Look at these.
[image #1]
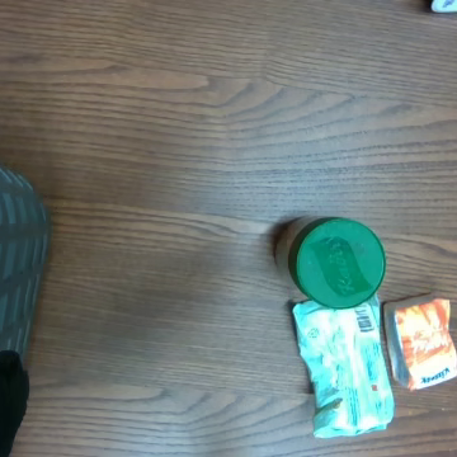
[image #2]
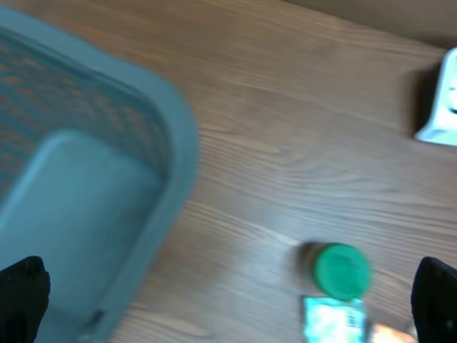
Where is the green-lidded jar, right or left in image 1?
right
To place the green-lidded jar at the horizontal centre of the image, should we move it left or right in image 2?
left
